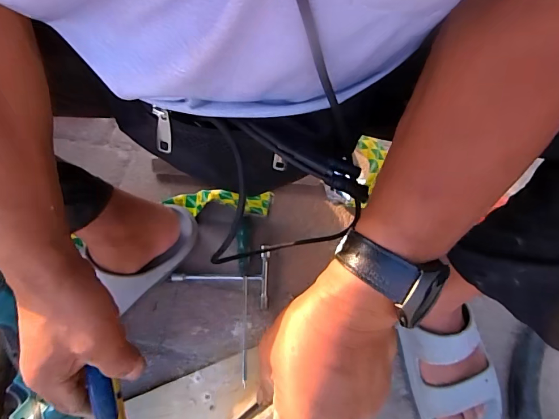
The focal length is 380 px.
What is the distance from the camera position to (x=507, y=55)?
0.197 m

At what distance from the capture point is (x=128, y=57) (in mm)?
248

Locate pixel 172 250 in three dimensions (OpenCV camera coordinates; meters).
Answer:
(-0.154, 0.059, 0.547)

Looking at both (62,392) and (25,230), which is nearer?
(25,230)

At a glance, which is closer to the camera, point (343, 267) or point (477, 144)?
point (477, 144)

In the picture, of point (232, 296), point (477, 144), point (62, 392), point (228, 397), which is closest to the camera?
point (477, 144)

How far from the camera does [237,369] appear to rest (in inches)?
20.22

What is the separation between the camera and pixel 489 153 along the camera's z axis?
210mm

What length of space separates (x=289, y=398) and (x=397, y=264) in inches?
4.18

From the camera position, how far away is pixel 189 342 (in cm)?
53.4

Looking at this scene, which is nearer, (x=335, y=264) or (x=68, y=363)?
(x=335, y=264)

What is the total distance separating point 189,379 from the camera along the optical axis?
0.507 metres

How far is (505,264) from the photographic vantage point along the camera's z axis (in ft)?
1.251

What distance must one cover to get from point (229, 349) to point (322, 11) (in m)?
0.463

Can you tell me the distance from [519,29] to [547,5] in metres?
0.016

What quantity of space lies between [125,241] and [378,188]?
1.146 ft

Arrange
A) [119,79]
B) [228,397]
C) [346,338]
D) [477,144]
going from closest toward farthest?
[477,144] < [346,338] < [119,79] < [228,397]

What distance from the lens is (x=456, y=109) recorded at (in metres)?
0.210

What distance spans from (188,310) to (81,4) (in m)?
0.422

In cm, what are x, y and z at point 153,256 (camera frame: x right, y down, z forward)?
(-17.1, 6.3, 51.9)

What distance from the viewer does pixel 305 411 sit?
0.229 m

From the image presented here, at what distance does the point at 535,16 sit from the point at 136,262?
0.464 m

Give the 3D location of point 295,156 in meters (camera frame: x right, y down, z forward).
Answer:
(0.011, -0.038, 0.272)
